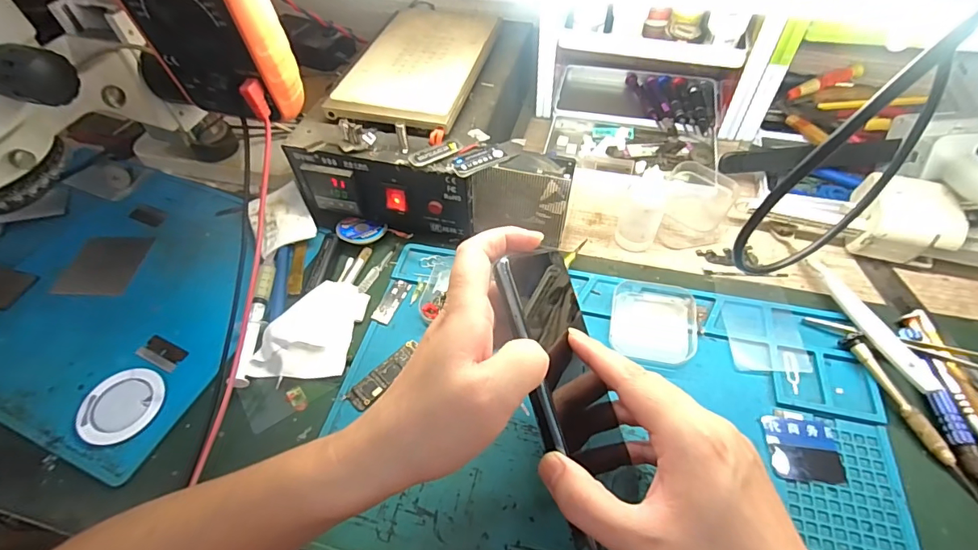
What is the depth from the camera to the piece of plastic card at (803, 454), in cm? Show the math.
Opposite edges: (761, 417), (846, 482)
Actual size parallel to the image plane ≈ 7.1 cm
Size in pixels = √((846 − 761)² + (482 − 417)²) = 107 px
Focal length ≈ 460 px
Depth = focal length × actual size ÷ size in pixels = 460 × 7.1 ÷ 107 = 30.5 cm
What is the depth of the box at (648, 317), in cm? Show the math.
Opposite edges: (608, 329), (699, 328)
Actual size parallel to the image plane ≈ 7.1 cm
Size in pixels = √((699 − 608)² + (329 − 328)²) = 91 px
Depth = focal length × actual size ÷ size in pixels = 460 × 7.1 ÷ 91 = 35.9 cm
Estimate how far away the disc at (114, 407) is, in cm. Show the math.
Opposite edges: (81, 440), (158, 373)
Actual size parallel to the image plane ≈ 7.6 cm
Size in pixels = √((158 − 81)² + (440 − 373)²) = 102 px
Depth = focal length × actual size ÷ size in pixels = 460 × 7.6 ÷ 102 = 34.3 cm
